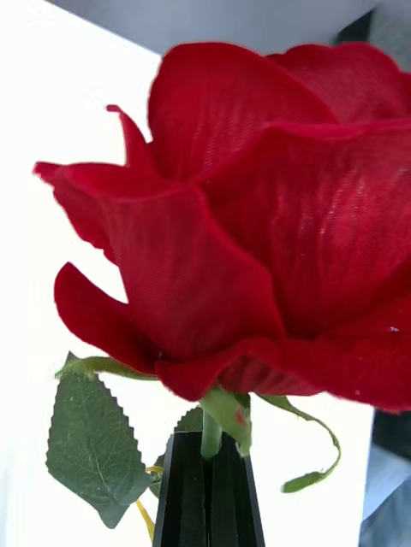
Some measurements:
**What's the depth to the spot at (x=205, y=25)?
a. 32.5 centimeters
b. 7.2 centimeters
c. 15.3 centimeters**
a

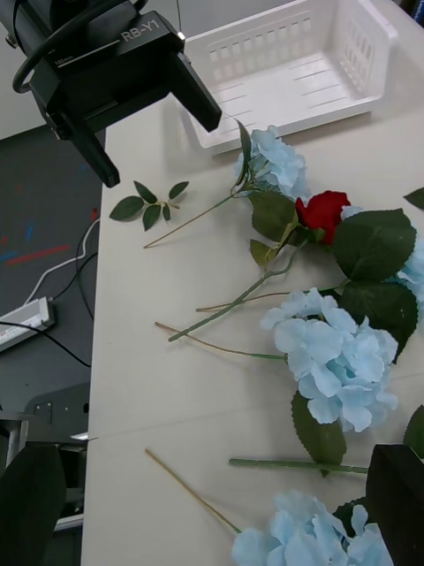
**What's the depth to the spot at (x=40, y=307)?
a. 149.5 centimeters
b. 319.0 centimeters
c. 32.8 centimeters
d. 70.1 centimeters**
a

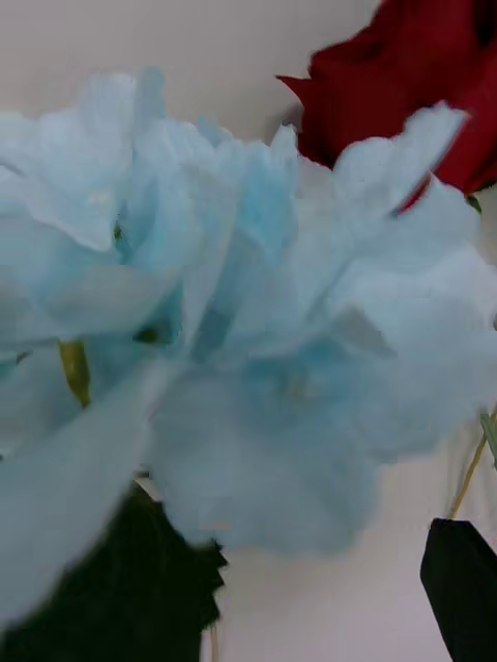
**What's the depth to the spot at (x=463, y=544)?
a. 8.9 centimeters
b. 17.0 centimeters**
a

